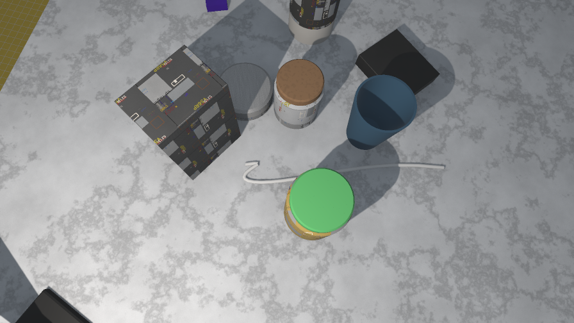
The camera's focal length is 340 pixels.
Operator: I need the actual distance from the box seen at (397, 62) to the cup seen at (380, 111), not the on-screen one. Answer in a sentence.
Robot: That's roughly 94 mm.
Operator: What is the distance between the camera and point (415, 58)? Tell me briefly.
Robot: Somewhere near 547 mm.
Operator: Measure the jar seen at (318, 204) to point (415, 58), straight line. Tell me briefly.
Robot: About 314 mm.
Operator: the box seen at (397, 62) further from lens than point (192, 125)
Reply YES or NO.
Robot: YES.
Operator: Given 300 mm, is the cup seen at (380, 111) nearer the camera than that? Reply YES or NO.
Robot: NO.
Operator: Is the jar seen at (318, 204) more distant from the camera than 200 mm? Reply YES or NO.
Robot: YES.
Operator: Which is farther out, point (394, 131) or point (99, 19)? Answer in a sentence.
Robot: Point (99, 19) is farther.
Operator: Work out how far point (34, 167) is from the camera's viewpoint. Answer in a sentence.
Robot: I'd estimate 502 mm.
